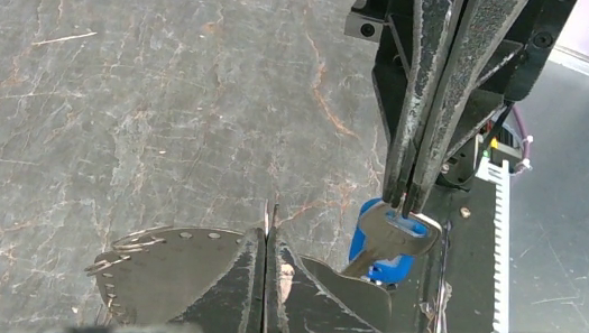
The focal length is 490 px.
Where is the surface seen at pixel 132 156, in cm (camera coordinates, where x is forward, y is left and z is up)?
(45.0, 15.3, 0.9)

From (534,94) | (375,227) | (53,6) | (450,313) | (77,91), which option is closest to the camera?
(375,227)

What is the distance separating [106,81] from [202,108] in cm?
10.4

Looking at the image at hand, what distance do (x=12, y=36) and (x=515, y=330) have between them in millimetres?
581

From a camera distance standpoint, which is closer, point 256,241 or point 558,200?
point 256,241

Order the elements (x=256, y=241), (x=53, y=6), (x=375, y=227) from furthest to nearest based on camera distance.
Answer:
(x=53, y=6)
(x=375, y=227)
(x=256, y=241)

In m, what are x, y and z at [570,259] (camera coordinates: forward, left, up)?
(0.513, -0.286, -0.097)

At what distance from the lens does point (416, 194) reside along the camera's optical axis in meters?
0.142

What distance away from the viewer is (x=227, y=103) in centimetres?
52.6

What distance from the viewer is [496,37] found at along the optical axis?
0.140 meters

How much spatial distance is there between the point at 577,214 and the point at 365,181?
10.03 inches

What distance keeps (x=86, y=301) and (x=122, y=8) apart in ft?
1.226

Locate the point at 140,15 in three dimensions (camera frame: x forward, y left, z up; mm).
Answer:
(583, 187, 184)

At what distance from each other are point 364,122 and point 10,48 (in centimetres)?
39.0

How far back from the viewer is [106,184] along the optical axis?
1.391 ft

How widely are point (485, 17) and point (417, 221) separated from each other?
0.062m

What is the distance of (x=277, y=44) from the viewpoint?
2.025ft

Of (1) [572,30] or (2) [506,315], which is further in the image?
(1) [572,30]

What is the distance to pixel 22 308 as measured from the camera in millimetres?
340

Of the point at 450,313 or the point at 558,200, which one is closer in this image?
the point at 450,313

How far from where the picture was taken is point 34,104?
1.498 ft

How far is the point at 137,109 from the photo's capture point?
488 mm

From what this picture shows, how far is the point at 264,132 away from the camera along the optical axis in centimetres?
51.5
